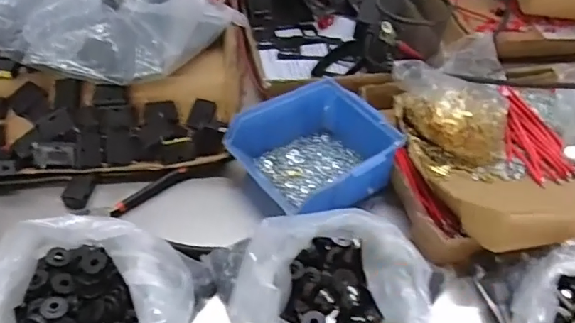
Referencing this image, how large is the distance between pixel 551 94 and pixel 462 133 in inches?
5.98

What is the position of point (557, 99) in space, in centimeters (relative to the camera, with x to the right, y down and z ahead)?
(30.6, -7.0, 56.6)

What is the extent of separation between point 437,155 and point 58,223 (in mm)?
366

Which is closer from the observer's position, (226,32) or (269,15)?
(226,32)

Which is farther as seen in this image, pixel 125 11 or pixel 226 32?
pixel 226 32

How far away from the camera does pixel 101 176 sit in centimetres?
50.6

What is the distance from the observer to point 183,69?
55.1cm

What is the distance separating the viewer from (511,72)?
60.6cm

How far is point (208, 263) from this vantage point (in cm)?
42.2

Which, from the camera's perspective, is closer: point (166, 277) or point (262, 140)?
point (166, 277)

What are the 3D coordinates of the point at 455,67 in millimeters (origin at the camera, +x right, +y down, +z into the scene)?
(190, -106, 565)

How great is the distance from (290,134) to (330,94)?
0.202 feet

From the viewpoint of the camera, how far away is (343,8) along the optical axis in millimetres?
764

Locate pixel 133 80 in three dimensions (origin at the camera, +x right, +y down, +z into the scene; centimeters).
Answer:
(-15.7, -8.3, 51.0)

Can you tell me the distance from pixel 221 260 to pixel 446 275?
0.191 m

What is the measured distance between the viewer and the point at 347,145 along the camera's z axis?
21.55 inches

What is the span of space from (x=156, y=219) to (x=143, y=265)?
126 millimetres

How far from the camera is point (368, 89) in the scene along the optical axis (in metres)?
0.581

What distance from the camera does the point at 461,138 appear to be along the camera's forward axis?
504 mm

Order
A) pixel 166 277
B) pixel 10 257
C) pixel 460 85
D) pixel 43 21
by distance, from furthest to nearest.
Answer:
1. pixel 460 85
2. pixel 43 21
3. pixel 166 277
4. pixel 10 257

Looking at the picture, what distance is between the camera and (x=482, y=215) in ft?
1.329

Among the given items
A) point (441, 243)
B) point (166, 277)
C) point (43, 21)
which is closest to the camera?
point (166, 277)

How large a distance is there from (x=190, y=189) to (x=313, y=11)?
35.5 cm
